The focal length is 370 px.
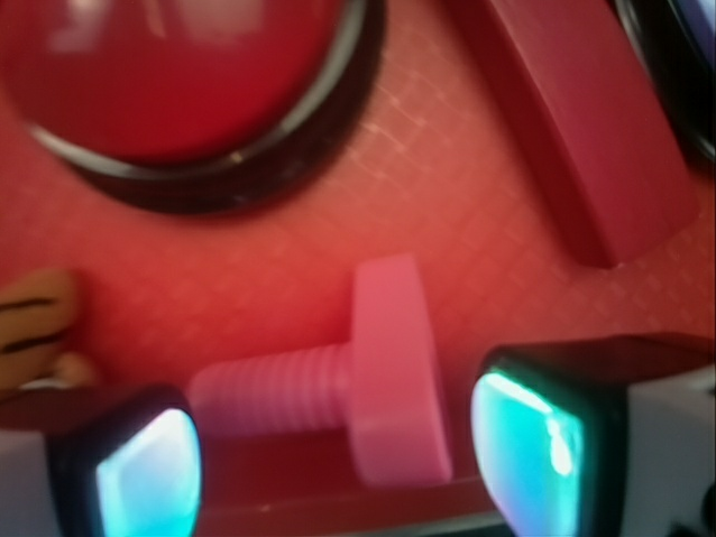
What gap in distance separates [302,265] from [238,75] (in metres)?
0.045

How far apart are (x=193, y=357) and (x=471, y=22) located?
0.352ft

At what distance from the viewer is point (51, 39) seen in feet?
0.200

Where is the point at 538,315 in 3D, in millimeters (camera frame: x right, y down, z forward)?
(48, 12, 98)

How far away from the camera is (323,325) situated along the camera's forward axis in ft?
0.313

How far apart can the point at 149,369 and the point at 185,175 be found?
0.054 meters

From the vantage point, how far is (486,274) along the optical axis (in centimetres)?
9.7

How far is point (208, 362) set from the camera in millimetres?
95

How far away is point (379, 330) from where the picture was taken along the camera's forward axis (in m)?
0.070

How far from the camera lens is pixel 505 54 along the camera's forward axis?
80 mm

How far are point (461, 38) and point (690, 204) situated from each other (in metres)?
0.068

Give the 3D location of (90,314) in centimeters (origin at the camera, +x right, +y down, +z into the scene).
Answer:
(-7.1, 1.2, 9.2)

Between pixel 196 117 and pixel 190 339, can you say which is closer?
pixel 196 117

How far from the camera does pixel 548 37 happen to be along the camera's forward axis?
0.256 ft

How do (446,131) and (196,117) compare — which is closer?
(196,117)

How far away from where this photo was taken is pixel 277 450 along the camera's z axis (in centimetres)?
9.2

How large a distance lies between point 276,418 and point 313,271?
0.119 feet

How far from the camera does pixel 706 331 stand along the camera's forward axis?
0.102m

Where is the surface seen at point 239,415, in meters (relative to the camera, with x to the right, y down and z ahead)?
(-0.026, 0.033, 0.080)

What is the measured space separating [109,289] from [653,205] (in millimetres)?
134
